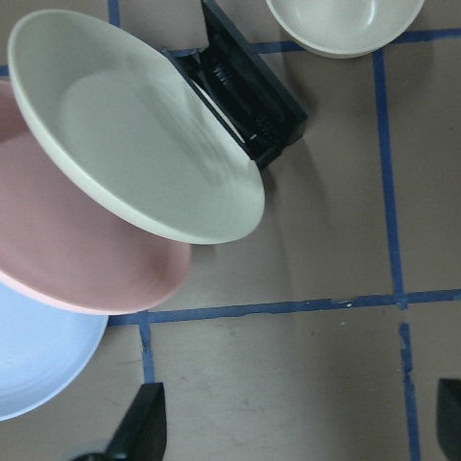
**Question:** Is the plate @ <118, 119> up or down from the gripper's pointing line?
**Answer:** Up.

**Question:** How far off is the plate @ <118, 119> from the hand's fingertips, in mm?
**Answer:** 241 mm.

